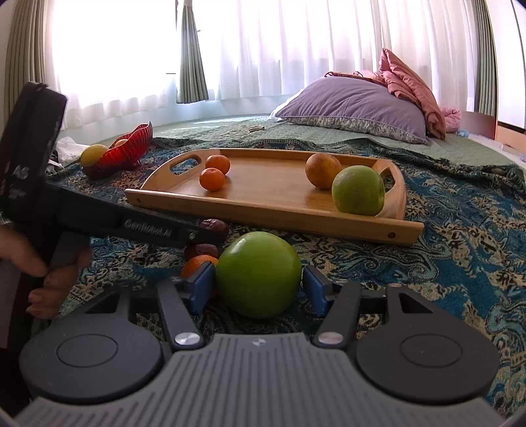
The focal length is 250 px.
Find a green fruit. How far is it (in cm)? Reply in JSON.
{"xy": [258, 272], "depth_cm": 12.1}
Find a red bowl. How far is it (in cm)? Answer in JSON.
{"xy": [123, 157], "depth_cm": 47.7}
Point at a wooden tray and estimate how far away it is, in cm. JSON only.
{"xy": [267, 190], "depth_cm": 33.3}
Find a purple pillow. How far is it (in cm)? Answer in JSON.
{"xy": [351, 104], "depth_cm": 86.7}
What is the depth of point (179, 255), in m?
0.22
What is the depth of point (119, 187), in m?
0.42
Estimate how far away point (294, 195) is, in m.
0.32
